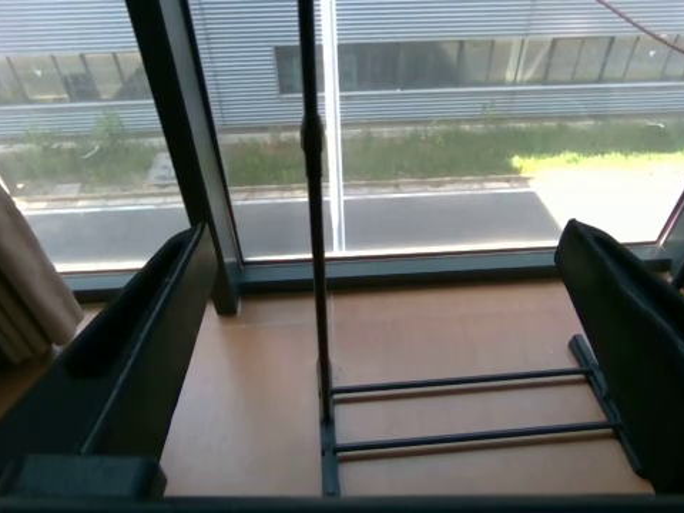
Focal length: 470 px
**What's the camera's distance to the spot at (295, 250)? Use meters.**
~0.907 m.

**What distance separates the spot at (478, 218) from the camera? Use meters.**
~0.901 m.

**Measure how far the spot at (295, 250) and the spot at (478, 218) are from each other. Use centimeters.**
~36.0 cm.

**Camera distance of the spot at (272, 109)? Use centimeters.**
~74.9 cm.

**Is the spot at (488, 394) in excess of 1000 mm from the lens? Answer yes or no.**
No.

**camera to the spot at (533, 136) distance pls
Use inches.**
~32.0 in.

